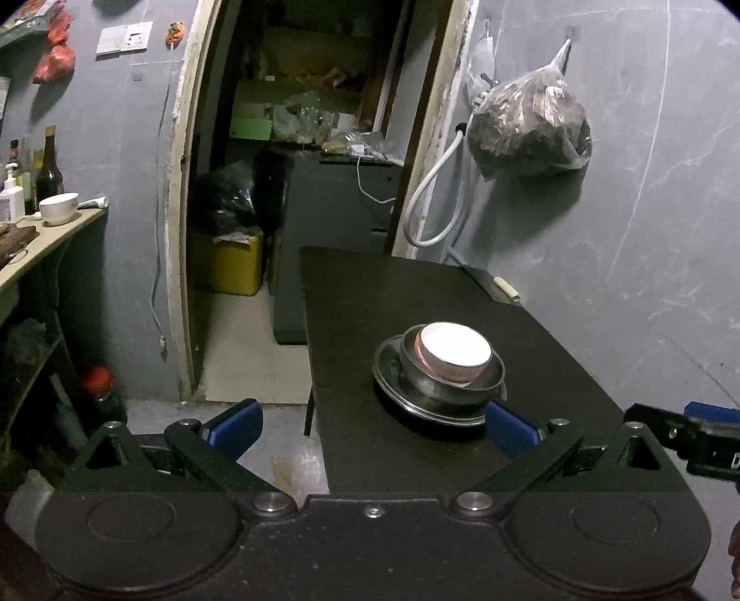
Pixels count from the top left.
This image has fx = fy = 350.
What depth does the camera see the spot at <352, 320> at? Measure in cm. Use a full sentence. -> The spot at <352, 320> lies at roughly 51.8 cm from the camera.
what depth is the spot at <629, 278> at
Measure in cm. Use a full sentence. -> Along the camera's viewing axis, the spot at <629, 278> is 46.8 cm out.
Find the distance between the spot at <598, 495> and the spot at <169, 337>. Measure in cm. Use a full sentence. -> The straight-line distance between the spot at <598, 495> and the spot at <169, 337> is 122.3 cm.
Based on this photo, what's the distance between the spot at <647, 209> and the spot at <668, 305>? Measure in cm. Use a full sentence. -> distance from the spot at <647, 209> to the spot at <668, 305> is roughly 16.2 cm
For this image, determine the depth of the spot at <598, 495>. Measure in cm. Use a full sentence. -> Seen from the camera, the spot at <598, 495> lies at a depth of 5.1 cm.
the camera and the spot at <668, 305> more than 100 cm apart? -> no
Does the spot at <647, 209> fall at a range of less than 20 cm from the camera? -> no
